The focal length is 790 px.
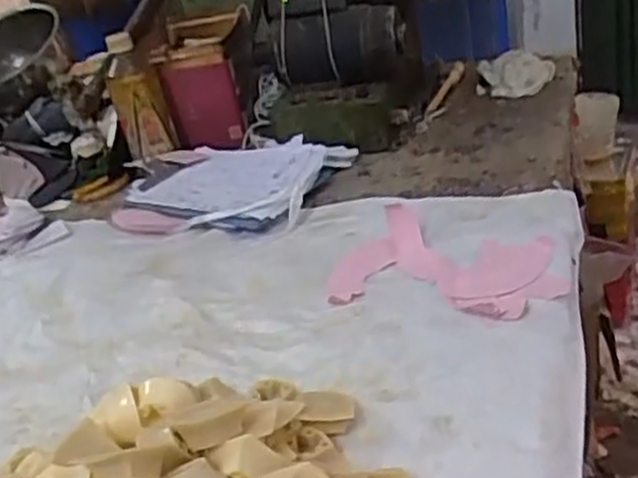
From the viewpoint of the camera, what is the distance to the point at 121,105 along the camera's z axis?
101.8 cm

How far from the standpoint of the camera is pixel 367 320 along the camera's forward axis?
0.683 metres

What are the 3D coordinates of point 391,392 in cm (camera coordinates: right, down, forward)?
(5.5, 11.7, 59.5)

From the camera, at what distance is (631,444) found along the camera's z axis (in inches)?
54.84

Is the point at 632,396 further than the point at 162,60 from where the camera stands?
Yes

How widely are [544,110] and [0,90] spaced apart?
0.741m

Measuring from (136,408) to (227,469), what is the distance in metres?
0.094

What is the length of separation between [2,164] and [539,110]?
0.734m

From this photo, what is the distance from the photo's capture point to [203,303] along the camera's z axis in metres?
0.744

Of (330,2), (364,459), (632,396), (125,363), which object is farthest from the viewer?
(632,396)

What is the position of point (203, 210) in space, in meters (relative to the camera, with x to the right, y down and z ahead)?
(-0.127, -0.031, 0.890)

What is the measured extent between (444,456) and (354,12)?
0.669m

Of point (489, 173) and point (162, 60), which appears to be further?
point (162, 60)

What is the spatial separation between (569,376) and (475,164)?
391mm

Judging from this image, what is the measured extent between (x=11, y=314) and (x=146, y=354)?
172 millimetres

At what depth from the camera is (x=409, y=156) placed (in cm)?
96.6

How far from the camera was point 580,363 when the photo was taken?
0.596m

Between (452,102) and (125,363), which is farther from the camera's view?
(452,102)

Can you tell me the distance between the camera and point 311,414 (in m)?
0.547

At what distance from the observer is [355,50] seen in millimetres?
1090

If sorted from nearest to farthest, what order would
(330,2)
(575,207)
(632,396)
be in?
1. (575,207)
2. (330,2)
3. (632,396)

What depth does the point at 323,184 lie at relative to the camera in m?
0.912

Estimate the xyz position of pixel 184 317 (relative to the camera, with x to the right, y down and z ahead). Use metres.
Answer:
(-0.122, 0.072, 0.729)
